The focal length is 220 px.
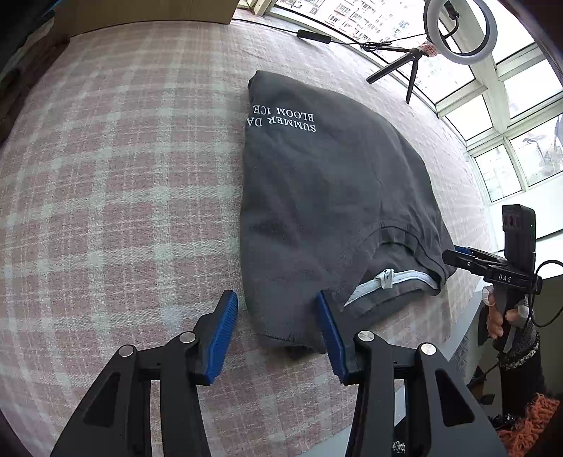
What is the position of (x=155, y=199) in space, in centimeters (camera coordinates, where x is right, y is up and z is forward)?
(-9.2, 2.7, 14.5)

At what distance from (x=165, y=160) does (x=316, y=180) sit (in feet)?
0.41

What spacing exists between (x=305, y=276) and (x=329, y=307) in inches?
1.77

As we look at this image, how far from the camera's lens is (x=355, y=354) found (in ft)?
0.23

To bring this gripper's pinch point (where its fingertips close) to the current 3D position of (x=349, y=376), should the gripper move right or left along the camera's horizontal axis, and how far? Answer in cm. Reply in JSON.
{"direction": "right", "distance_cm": 2.6}

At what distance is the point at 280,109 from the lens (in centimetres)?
18.1

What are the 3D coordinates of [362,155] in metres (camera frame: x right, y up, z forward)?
(0.089, 0.083, 0.202)

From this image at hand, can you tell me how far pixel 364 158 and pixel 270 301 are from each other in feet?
0.56

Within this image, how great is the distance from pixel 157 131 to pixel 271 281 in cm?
16.0

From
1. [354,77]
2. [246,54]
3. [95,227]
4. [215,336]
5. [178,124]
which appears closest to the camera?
[215,336]

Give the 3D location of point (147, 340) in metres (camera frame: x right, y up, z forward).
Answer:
(-0.090, -0.073, 0.119)

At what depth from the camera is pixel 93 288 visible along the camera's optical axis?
0.11m

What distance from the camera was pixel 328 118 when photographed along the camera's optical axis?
0.643ft

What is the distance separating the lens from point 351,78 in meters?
0.33

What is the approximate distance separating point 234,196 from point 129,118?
0.428 feet

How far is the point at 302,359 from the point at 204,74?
313 mm

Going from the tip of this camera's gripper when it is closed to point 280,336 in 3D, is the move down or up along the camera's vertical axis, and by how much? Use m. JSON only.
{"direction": "down", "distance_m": 0.030}

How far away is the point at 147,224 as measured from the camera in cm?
13.9

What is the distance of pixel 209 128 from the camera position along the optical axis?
178mm

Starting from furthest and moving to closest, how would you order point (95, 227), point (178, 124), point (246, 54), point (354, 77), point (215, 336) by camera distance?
1. point (354, 77)
2. point (246, 54)
3. point (178, 124)
4. point (95, 227)
5. point (215, 336)

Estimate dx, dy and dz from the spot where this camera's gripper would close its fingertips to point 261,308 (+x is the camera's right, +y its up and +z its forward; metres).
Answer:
(-0.009, -0.012, 0.003)

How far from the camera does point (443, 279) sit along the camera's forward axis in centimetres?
21.4

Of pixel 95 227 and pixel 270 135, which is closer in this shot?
pixel 95 227

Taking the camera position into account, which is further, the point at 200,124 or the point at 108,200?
the point at 200,124

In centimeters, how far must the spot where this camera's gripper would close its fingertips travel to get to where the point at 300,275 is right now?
2.4

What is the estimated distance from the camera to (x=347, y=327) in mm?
86
